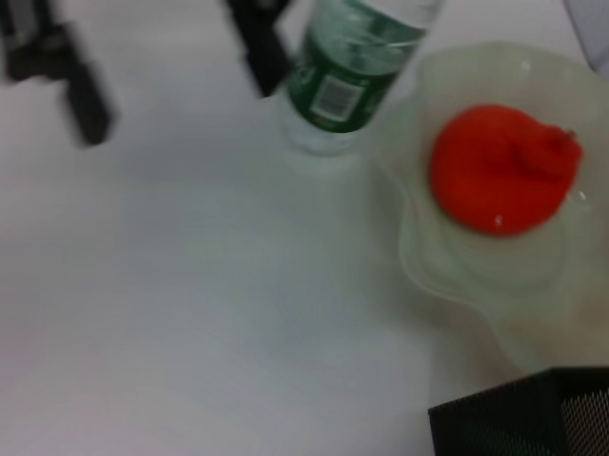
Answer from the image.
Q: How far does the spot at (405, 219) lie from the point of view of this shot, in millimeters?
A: I'd estimate 307 millimeters.
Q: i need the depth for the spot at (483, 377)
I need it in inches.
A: That's 13.1 inches.
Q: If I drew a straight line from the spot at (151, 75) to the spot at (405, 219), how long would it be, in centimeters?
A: Somewhere around 18.1 centimeters.
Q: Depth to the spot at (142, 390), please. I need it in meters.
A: Depth: 0.282 meters.
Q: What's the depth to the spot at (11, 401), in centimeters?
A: Depth: 26.6 centimeters.
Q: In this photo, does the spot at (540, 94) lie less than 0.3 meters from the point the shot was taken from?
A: No
